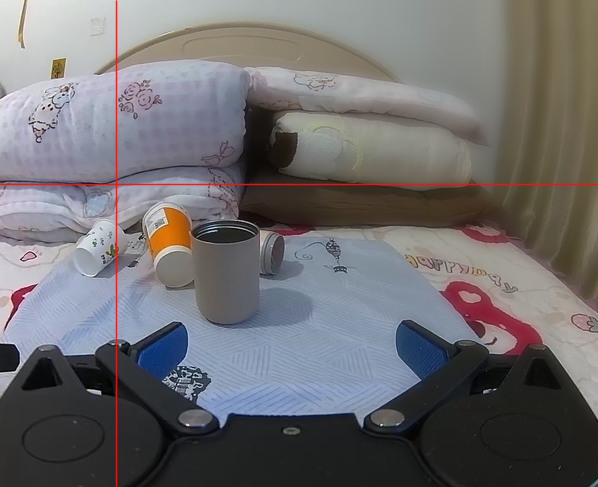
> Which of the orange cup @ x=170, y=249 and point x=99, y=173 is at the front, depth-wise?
The orange cup @ x=170, y=249 sits closer.
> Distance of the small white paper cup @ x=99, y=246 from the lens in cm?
Somewhere near 41.9 centimeters.
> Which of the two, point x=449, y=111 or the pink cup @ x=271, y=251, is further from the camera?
Point x=449, y=111 sits farther back.
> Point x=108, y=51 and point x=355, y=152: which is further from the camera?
Point x=108, y=51 lies farther out.
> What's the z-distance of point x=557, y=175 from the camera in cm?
That's 83.6 centimeters.
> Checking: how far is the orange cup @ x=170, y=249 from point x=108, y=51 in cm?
About 104.6 centimeters apart.
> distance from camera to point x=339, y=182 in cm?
Depth: 70.5 centimeters.
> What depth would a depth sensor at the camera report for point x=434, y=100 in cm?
The depth is 67.5 centimeters.
